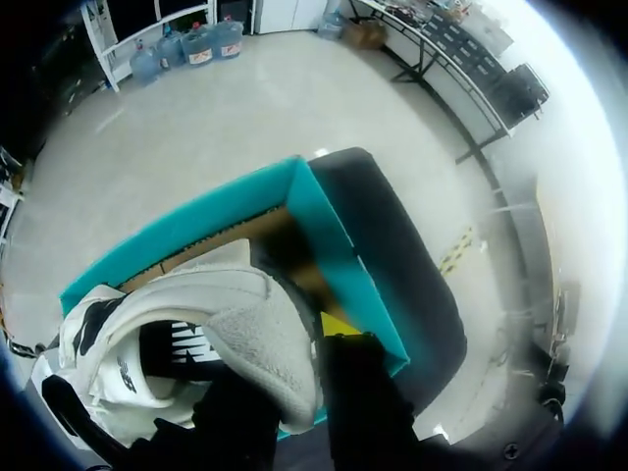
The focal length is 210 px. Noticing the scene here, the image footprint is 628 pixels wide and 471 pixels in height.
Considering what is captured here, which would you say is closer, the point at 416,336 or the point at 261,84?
the point at 416,336

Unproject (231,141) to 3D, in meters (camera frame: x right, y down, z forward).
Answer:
(-0.507, -0.640, 1.210)

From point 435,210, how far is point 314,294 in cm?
153.4

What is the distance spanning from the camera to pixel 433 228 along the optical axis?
4.597 feet

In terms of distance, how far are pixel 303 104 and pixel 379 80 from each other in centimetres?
106.3

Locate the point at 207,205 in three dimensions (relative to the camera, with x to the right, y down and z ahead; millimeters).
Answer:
(-110, -36, 208)

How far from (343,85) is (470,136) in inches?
64.45

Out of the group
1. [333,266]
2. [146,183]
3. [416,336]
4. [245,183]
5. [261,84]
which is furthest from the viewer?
[261,84]

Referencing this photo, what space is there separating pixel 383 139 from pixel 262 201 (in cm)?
154.9

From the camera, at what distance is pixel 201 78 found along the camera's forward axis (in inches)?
49.39

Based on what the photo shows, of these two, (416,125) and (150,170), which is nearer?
(150,170)

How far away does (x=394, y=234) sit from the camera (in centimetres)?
40.3

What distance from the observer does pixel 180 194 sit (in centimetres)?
108.2

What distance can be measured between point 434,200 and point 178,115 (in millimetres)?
2158

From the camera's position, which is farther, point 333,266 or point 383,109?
point 383,109

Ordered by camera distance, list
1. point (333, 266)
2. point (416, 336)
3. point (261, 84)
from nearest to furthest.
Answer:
point (333, 266), point (416, 336), point (261, 84)

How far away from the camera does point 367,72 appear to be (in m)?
1.652

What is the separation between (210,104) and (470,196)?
2512mm

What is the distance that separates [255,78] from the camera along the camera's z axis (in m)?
1.356

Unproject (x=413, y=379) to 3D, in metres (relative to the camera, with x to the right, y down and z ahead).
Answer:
(0.251, 0.333, 0.356)

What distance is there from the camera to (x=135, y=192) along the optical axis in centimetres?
101.1

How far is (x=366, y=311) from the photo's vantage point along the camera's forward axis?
0.249m

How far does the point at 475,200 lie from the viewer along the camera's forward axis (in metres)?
1.611
